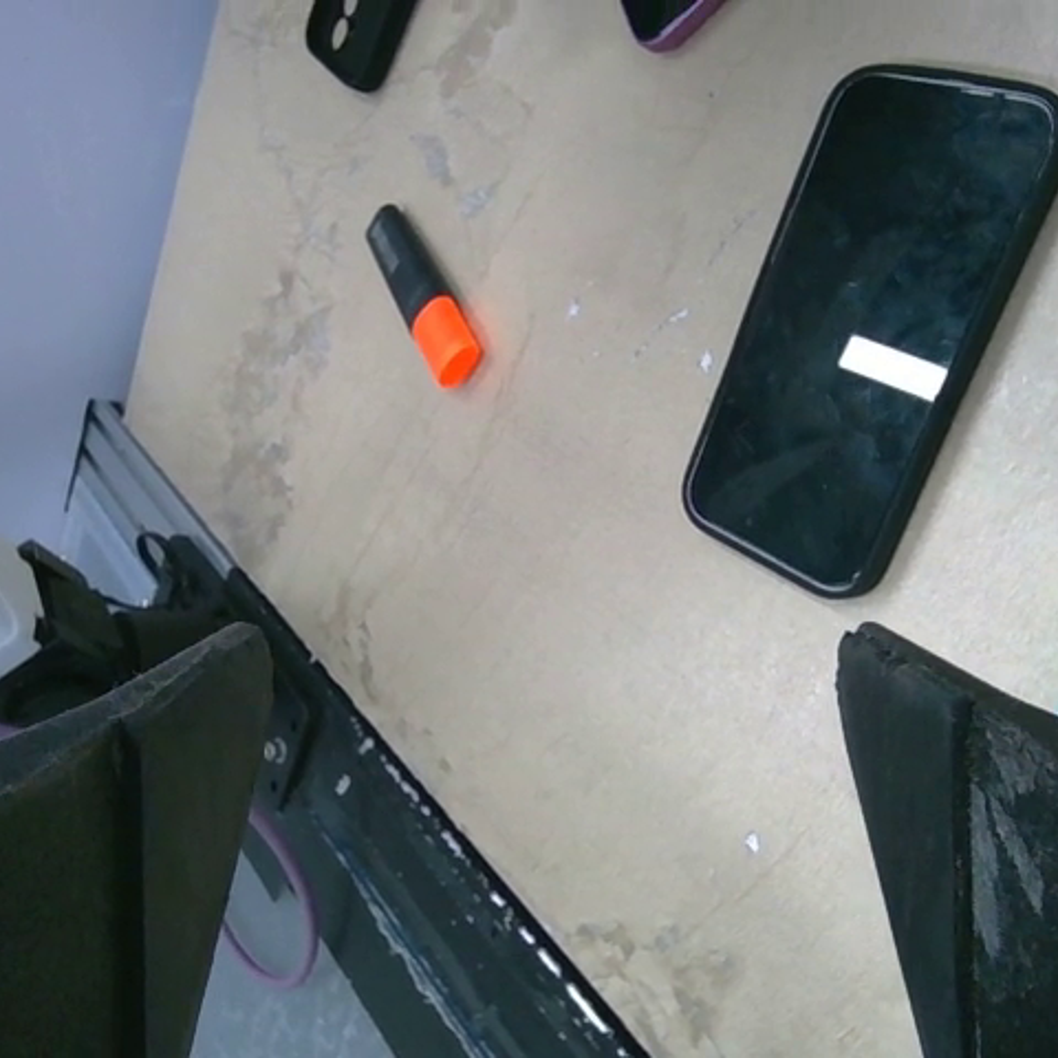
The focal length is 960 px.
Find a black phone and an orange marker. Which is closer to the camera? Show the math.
Black phone: at (926, 186), depth ≈ 27.0 cm
Orange marker: at (419, 292), depth ≈ 42.9 cm
Comparison: 27.0 < 42.9
Answer: black phone
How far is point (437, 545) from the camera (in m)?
0.44
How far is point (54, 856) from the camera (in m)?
0.09
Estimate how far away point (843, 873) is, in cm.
29.5
